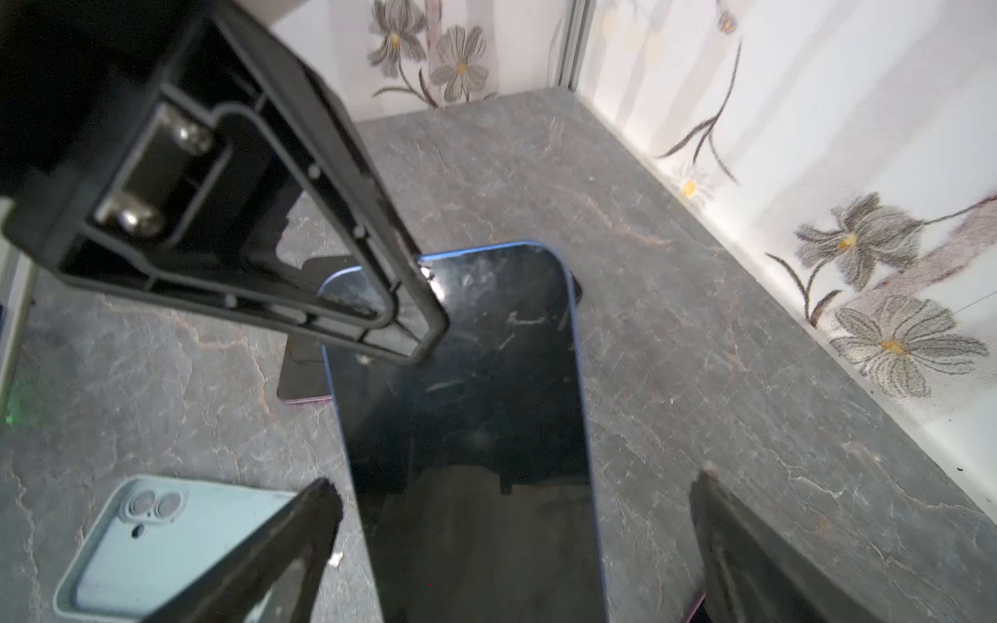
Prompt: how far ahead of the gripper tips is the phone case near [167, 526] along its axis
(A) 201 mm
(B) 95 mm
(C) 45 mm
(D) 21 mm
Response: B

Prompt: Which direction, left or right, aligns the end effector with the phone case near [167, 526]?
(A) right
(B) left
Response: B

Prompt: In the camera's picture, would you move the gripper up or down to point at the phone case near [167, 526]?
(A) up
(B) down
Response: B

